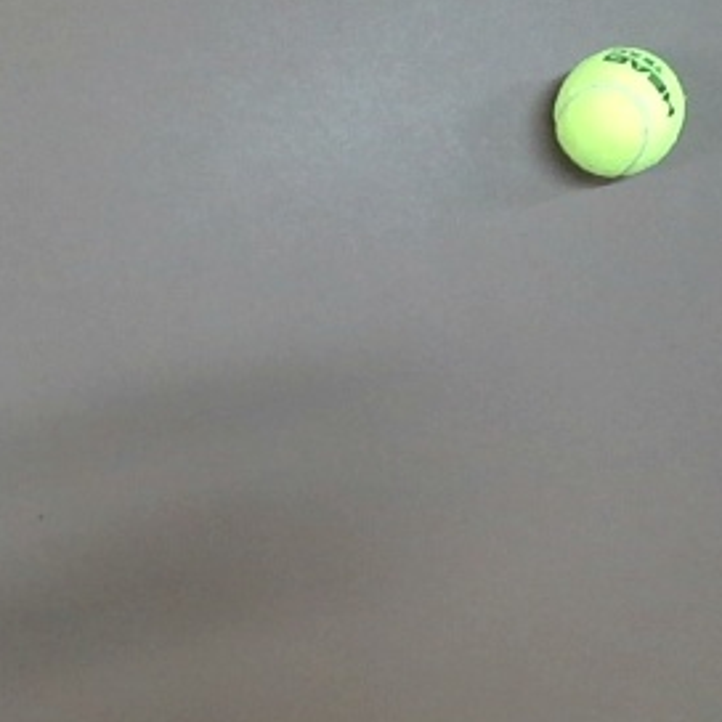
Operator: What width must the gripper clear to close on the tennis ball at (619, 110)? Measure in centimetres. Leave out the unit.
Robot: 7
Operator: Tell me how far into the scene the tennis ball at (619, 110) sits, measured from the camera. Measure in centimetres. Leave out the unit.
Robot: 53
